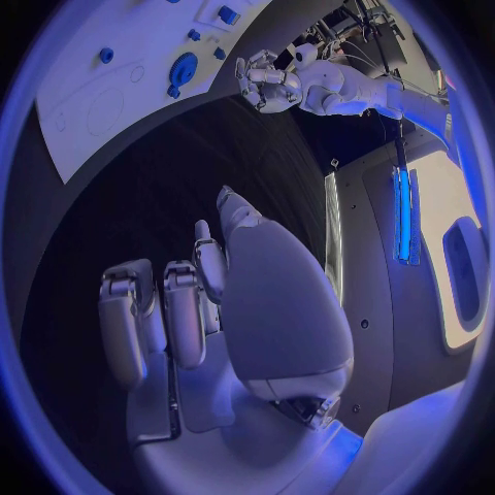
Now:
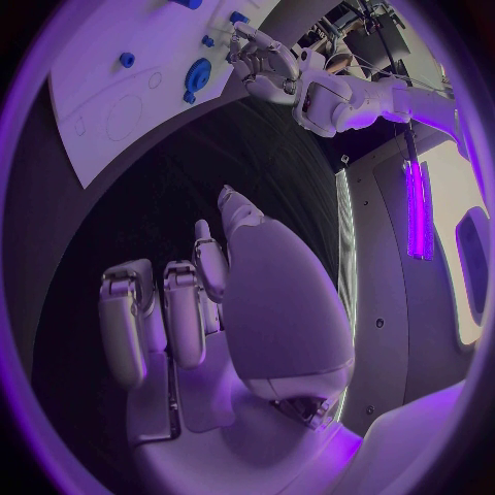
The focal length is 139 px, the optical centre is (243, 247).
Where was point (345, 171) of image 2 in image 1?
[335, 175]
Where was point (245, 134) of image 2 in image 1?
[235, 132]
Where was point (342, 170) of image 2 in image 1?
[332, 174]
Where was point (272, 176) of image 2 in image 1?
[261, 176]
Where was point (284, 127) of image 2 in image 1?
[275, 127]
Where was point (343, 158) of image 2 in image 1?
[333, 162]
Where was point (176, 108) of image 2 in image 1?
[160, 102]
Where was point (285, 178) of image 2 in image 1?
[273, 179]
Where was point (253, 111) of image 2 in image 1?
[244, 110]
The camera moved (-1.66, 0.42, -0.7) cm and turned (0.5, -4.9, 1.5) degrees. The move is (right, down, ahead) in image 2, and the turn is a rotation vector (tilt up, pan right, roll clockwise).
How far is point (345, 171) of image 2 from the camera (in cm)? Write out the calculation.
Match in image 1: (335, 175)
Lens distortion: too large to triangulate
Depth ≈ 240.4 cm
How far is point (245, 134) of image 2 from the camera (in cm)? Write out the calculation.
Match in image 1: (235, 132)
Lens distortion: too large to triangulate
Depth ≈ 100.2 cm
